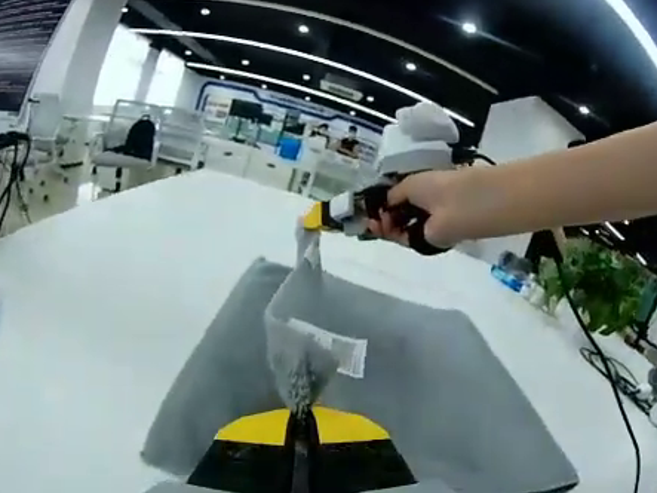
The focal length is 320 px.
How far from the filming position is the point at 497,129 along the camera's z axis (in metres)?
3.61

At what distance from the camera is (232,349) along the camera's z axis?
238mm

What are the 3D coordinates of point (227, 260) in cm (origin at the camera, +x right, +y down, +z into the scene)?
(-13.3, 1.8, 40.0)

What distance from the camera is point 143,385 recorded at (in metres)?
0.17

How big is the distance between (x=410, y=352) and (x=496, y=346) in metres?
0.21

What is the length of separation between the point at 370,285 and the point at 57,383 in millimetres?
442

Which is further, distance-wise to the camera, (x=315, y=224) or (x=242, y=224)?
(x=242, y=224)

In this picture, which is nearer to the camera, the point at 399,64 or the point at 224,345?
the point at 224,345

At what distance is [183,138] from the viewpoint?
2.53m

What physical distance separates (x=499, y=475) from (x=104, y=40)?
4.93m

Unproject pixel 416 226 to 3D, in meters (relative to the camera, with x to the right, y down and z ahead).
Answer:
(0.078, -0.018, 0.273)

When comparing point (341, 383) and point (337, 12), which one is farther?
point (337, 12)

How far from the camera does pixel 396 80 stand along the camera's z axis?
491.3cm

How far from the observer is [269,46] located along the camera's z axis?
15.236ft

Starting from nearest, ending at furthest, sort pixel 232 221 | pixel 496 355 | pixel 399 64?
pixel 496 355, pixel 232 221, pixel 399 64

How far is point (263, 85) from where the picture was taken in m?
5.04

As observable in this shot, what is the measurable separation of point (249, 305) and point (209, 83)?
5.96m

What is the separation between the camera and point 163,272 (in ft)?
1.01

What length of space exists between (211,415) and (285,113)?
568.9 cm

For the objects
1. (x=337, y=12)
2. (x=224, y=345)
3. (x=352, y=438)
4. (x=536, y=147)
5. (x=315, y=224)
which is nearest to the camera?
(x=352, y=438)

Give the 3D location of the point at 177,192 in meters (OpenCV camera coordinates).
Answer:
(-0.336, -0.125, 0.639)

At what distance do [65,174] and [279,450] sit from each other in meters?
3.88

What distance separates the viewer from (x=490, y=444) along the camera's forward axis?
0.701 ft
